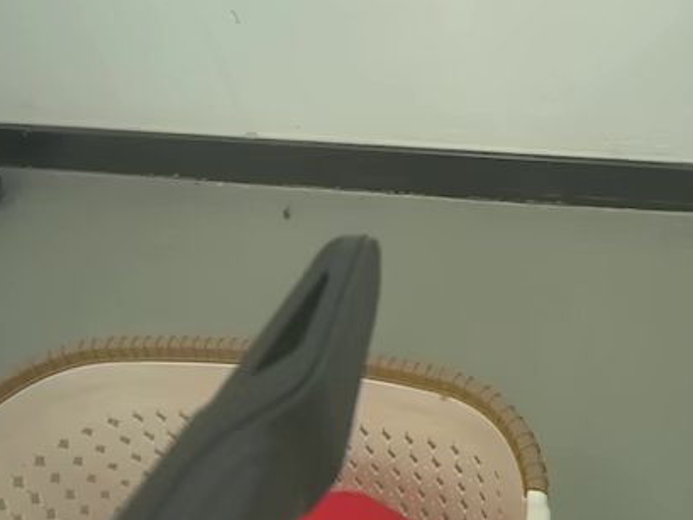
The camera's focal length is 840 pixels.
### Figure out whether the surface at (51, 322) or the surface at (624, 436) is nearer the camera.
surface at (624, 436)

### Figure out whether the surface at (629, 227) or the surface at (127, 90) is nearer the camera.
surface at (629, 227)

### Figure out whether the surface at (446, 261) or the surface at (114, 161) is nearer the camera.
surface at (446, 261)

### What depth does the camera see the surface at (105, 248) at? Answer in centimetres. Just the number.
75.4

